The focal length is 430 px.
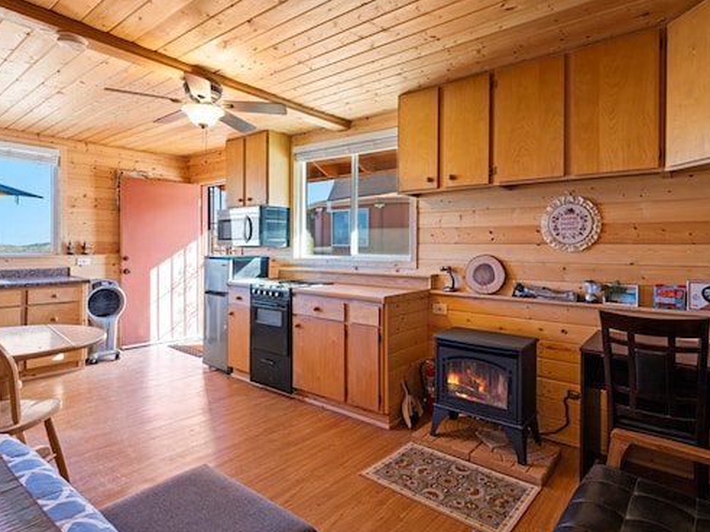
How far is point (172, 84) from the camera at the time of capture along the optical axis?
322cm

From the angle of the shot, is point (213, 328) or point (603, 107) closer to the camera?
point (603, 107)

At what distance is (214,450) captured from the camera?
2844 millimetres

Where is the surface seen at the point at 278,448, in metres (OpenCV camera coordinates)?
(-0.50, 1.20, 2.86)

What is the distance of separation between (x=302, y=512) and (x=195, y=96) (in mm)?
2508

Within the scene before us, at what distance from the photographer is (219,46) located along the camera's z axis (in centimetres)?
259

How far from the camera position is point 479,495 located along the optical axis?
230cm

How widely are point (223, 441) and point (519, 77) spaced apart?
3.11m

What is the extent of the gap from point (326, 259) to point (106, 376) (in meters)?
2.47

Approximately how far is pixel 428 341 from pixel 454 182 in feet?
4.42

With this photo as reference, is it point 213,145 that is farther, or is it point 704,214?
point 213,145

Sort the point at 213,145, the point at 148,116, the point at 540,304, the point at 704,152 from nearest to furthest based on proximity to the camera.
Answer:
1. the point at 704,152
2. the point at 540,304
3. the point at 148,116
4. the point at 213,145

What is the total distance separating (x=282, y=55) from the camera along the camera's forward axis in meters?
2.69

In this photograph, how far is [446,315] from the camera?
3459 millimetres

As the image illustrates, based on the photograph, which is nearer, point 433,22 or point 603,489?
point 603,489

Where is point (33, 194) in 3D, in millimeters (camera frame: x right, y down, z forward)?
(-3660, -826, 5006)

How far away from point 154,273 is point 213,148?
5.97ft

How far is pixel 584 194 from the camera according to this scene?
275 centimetres

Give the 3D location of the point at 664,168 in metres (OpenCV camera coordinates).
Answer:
(1.68, -0.53, 2.21)

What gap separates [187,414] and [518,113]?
3.28 meters

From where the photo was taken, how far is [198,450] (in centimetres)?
285

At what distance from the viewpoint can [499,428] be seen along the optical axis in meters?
2.95

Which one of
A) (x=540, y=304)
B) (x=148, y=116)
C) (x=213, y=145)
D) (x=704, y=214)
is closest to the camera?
(x=704, y=214)
